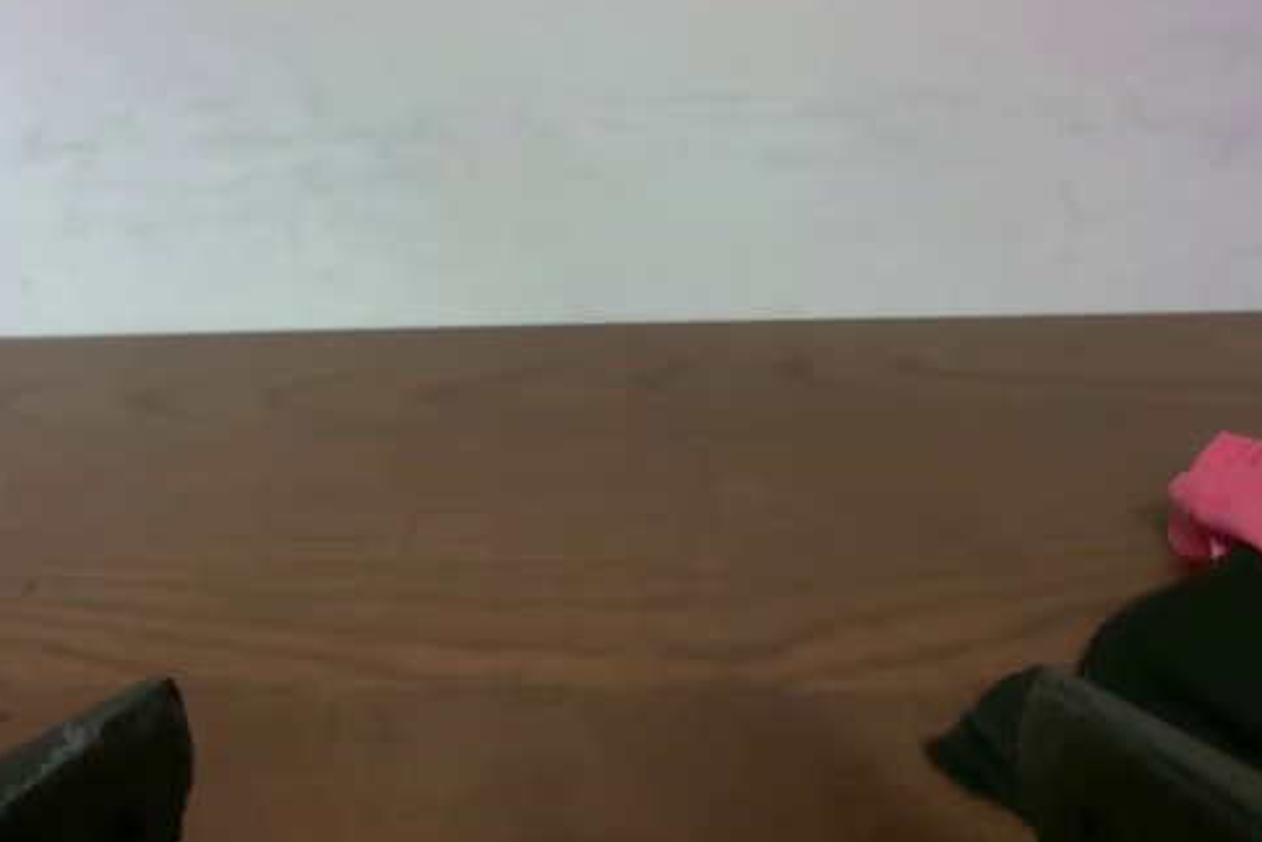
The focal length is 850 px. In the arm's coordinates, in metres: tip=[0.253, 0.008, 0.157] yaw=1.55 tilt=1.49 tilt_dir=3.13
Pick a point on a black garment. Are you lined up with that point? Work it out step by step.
Black garment: at (1245, 676)
Spot straight below the gripper: below the picture
Gap right in the picture: about 0.206 m
Gap up in the picture: about 0.142 m
Picture right, in the arm's axes = (cos(yaw), sin(yaw)) = (cos(1.55), sin(1.55)) = (0.021, 1.000)
Picture up, in the arm's axes = (-sin(yaw), cos(yaw)) = (-1.000, 0.021)
Move = gap right * picture right + gap up * picture up = 0.206 * (0.021, 1.000) + 0.142 * (-1.000, 0.021) = (-0.138, 0.209) m
Goal = tip + move = (0.253, 0.008) + (-0.138, 0.209) = (0.115, 0.217) m
Distance to move = sqrt((-0.138)^2 + 0.209^2) = 0.250 m
Lined up (within 0.02 m)? 0.250 >= 0.02, so no
